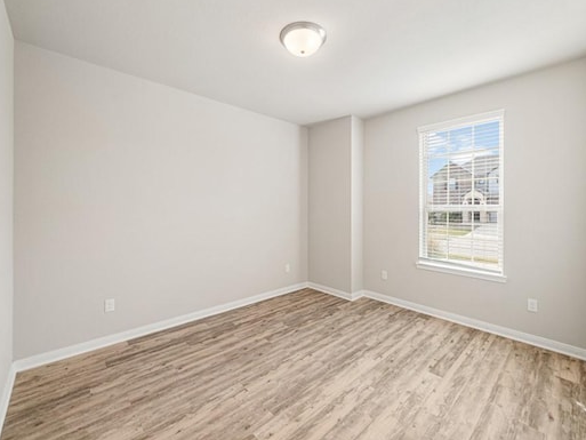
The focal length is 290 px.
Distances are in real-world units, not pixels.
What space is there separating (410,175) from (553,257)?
173 centimetres

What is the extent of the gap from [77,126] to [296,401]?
3.02 m

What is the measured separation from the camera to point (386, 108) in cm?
389

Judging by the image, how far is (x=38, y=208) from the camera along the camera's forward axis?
2.51 m

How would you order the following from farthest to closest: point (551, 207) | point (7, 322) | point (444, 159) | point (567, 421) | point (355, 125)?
point (355, 125) → point (444, 159) → point (551, 207) → point (7, 322) → point (567, 421)

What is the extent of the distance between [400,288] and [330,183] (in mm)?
1848

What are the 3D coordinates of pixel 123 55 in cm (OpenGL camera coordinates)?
(-152, 149, -259)

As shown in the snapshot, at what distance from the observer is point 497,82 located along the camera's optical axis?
306 centimetres

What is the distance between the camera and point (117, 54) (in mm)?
2577

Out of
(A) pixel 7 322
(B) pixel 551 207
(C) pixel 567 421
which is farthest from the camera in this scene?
(B) pixel 551 207

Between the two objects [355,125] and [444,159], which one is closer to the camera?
[444,159]

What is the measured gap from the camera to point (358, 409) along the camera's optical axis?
202 cm

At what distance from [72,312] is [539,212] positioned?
15.0 ft

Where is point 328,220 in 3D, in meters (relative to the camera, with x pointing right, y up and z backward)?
(0.57, 0.01, -4.61)

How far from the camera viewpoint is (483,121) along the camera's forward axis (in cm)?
322

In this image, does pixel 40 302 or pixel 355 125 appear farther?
pixel 355 125

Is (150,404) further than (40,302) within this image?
No

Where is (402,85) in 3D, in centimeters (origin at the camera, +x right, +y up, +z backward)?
(123, 150, -316)

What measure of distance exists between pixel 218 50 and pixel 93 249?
2202 millimetres

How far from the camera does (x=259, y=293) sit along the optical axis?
4307mm

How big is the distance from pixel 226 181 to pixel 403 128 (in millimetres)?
2520

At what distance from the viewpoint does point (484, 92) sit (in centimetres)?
316

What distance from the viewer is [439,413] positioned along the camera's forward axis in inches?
78.1
